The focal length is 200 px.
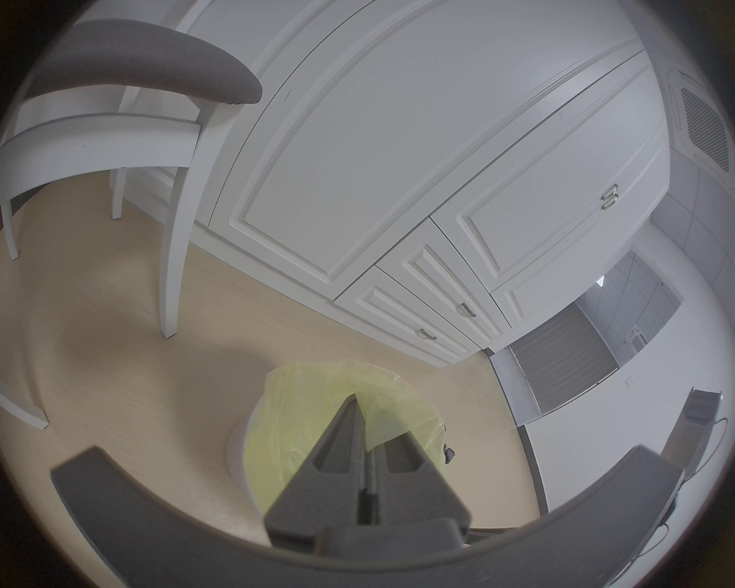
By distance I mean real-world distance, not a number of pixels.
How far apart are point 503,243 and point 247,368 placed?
73.5 centimetres

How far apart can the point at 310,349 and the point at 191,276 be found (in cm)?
36.9

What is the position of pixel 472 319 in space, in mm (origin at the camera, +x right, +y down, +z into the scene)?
(416, 97, 726)

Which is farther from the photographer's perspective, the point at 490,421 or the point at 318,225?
the point at 490,421

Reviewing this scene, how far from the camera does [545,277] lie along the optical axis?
1.978ft

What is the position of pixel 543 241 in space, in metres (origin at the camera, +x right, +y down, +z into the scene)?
(0.566, -0.170, 0.491)

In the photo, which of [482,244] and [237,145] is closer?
[237,145]

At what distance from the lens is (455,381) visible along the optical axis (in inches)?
43.24

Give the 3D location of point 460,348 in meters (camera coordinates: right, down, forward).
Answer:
(0.450, 0.257, 0.886)

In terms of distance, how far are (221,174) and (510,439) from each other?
2391 mm

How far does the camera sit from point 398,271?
0.536 metres

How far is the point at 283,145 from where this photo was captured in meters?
0.304

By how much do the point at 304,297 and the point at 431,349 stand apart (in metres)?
0.605

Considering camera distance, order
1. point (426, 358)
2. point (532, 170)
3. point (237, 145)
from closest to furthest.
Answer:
point (237, 145) < point (532, 170) < point (426, 358)

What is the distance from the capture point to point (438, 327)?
2.433ft

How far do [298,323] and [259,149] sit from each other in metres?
0.451

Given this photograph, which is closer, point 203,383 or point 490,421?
point 203,383

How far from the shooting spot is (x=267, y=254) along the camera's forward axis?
472mm

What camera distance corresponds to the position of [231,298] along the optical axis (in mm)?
446

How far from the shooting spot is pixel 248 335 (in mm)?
427

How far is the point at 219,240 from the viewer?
0.432m

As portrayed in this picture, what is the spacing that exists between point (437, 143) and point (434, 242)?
0.232 metres

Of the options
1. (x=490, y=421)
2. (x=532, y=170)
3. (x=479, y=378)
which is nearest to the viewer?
(x=532, y=170)
